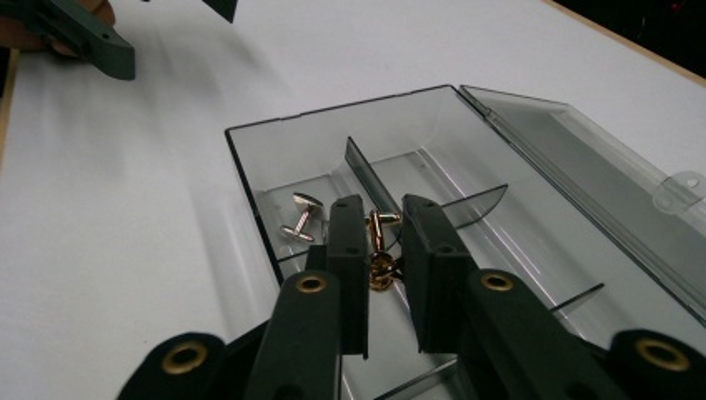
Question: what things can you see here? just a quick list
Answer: clear divided box, cufflinks, dark gripper fingers, white table

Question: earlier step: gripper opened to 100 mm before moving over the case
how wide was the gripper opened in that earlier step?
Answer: 100 mm

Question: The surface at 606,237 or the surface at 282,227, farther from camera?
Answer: The surface at 282,227 is the more distant one.

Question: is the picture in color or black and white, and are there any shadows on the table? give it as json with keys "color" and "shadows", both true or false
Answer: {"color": true, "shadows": true}

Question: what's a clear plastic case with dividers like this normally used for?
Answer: storing and sorting small items

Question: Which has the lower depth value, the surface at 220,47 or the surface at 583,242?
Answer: The surface at 583,242 sits closer.

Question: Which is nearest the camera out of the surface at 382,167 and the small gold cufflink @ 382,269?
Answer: The small gold cufflink @ 382,269 is closer to the camera.

